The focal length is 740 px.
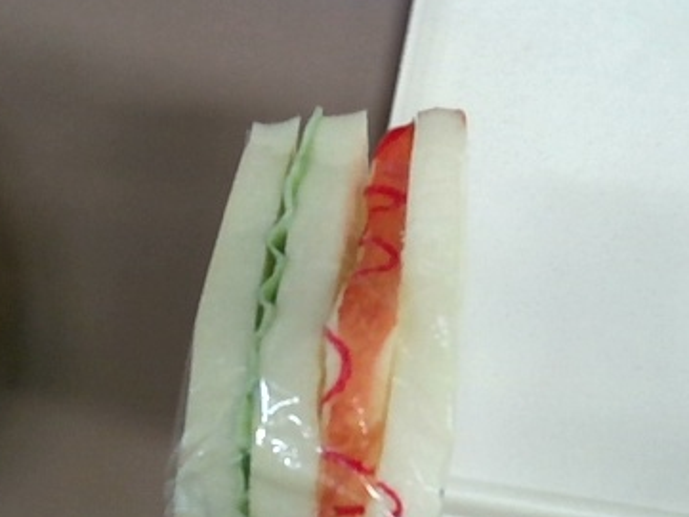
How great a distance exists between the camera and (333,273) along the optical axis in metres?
0.13

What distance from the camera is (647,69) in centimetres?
29.1

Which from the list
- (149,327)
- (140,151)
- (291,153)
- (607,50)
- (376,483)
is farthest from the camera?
(149,327)

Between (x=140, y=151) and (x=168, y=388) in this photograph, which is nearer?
(x=140, y=151)

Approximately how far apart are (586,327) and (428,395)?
227mm

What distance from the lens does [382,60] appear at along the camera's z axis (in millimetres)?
299

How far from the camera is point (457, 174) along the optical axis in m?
0.15

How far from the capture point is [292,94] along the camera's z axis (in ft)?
1.00

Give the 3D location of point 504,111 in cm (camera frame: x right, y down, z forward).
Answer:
(6.5, -5.9, 29.9)

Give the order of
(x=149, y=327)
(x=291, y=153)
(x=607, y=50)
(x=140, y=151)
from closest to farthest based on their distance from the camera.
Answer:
(x=291, y=153) < (x=607, y=50) < (x=140, y=151) < (x=149, y=327)

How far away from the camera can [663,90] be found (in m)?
0.29

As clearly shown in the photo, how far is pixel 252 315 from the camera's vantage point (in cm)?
13.1

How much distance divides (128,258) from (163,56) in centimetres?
8.7

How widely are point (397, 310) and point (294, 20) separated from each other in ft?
0.66

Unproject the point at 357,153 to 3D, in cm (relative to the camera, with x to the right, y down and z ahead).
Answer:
(0.3, -2.3, 16.3)

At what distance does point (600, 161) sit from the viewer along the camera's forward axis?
0.30 metres

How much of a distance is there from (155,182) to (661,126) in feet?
0.69

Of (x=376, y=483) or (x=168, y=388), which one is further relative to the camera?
(x=168, y=388)

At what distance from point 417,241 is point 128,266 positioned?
223mm

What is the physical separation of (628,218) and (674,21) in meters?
0.08

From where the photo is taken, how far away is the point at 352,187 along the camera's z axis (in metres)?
0.15

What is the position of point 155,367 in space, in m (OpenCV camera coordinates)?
(-0.087, 0.051, 0.346)
